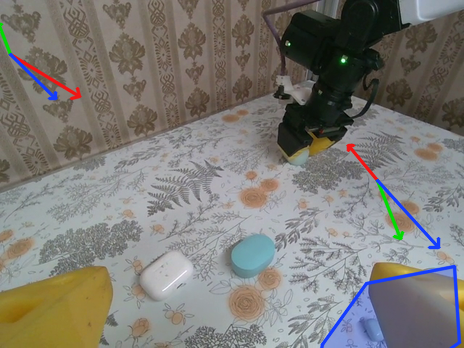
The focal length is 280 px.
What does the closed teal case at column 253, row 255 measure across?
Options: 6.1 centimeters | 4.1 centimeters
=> 6.1 centimeters
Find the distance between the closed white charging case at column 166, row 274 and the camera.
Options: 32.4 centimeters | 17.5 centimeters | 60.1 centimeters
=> 32.4 centimeters
